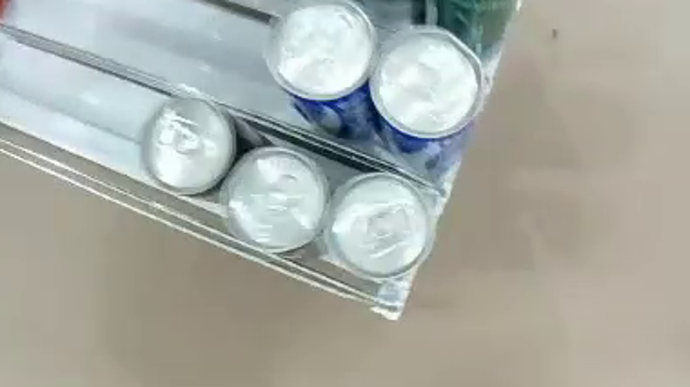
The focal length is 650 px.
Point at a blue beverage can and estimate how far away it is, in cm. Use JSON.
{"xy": [320, 51], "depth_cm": 29.7}
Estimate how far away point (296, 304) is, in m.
0.45
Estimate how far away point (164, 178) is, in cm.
33.3
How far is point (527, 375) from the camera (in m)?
0.42
